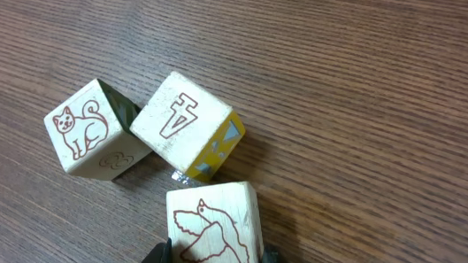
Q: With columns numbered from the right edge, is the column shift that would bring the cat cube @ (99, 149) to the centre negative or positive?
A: Negative
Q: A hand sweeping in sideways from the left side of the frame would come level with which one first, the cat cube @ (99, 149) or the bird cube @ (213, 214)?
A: The cat cube
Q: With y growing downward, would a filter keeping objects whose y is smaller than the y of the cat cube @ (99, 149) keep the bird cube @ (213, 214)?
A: No
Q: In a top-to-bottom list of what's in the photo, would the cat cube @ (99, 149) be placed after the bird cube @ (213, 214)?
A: No
